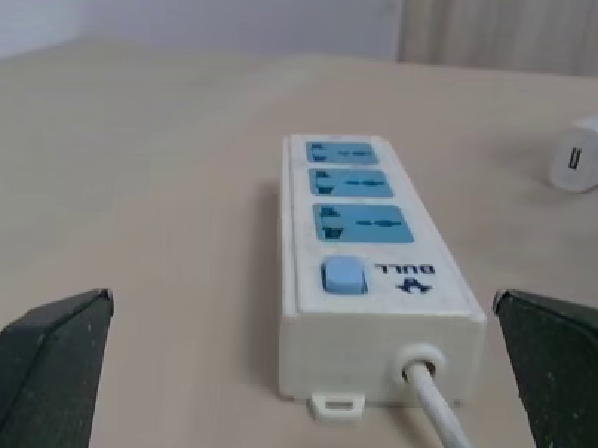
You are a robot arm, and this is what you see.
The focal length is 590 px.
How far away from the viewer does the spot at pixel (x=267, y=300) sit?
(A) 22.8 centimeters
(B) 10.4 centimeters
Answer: A
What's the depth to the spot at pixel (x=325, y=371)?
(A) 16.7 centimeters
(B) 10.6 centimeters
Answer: A
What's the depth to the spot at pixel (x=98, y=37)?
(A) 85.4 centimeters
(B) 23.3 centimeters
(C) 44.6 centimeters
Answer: A
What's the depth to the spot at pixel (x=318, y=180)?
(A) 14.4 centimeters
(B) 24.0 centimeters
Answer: B
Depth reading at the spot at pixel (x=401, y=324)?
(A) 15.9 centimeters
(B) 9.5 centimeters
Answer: A
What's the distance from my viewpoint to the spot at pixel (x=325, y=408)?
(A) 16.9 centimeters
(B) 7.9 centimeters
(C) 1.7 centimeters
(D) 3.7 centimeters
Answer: A
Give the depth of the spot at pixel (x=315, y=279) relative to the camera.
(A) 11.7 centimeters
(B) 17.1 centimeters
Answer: B
